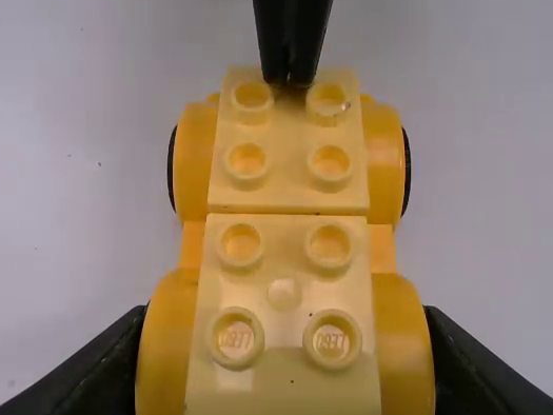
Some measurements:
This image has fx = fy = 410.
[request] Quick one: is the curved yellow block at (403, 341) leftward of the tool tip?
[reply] no
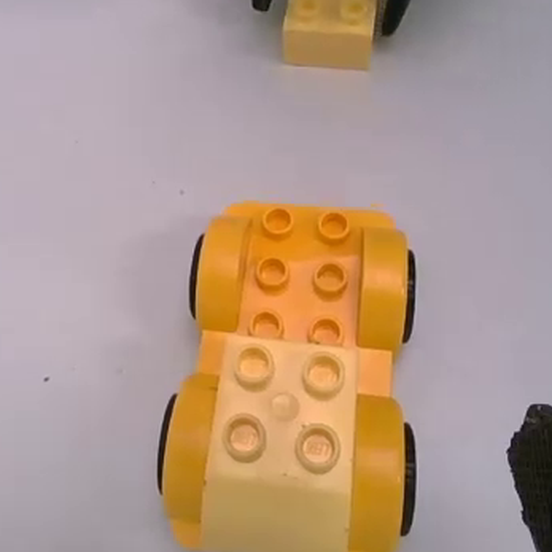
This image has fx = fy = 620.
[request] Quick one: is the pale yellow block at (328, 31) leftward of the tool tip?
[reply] no
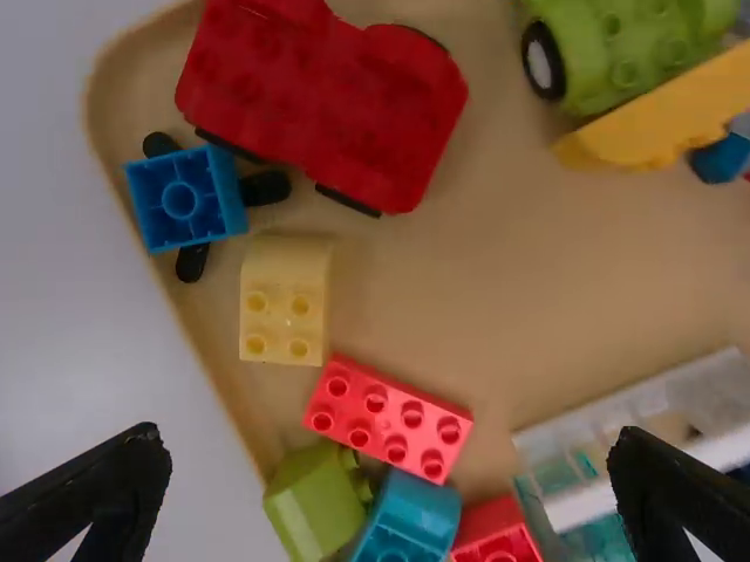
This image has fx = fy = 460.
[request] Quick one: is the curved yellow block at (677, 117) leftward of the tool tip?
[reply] no
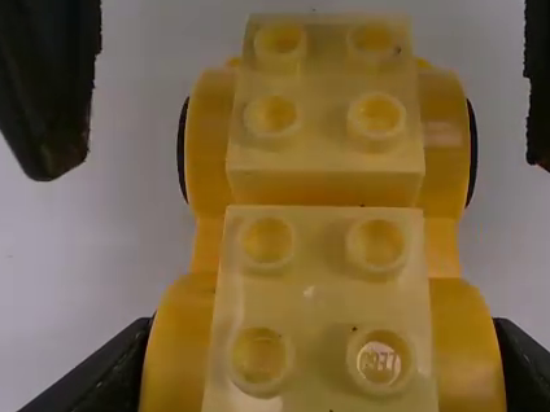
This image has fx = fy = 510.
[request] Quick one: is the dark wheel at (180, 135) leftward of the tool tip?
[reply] yes
